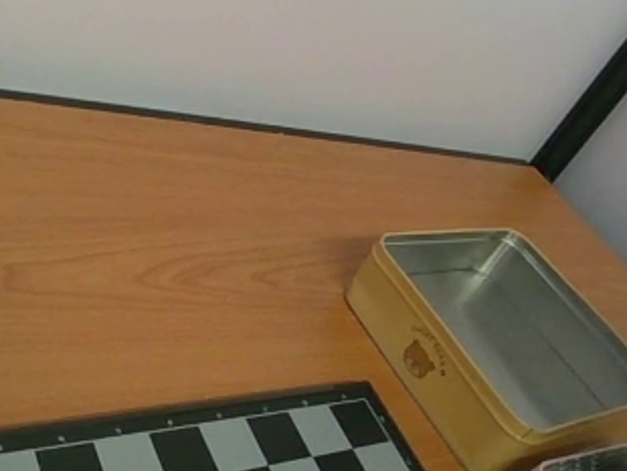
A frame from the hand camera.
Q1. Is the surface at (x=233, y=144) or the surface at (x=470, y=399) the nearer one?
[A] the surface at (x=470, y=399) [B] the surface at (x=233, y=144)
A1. [A]

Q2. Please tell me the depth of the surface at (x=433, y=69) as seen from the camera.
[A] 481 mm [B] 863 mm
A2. [B]

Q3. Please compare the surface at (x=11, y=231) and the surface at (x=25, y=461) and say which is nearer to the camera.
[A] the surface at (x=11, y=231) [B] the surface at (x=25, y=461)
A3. [B]

